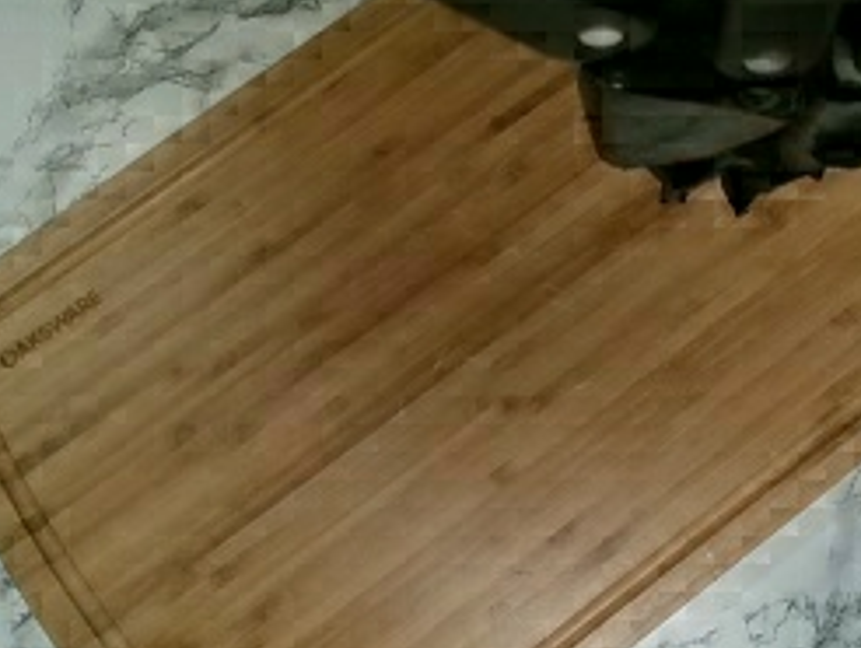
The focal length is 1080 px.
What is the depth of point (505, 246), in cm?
46.7
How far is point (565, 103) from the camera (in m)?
0.479
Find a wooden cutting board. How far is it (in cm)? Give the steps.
Pixel: (463, 432)
Edges: (264, 76), (656, 623)
Size in the image = sqrt((656 - 264)**2 + (623 - 76)**2) = 673 px
Real size ~ 29.3 cm
Distance = focal length * real size / size in the image = 1080 * 29.3 / 673 = 47.0 cm
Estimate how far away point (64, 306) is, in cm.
46.8
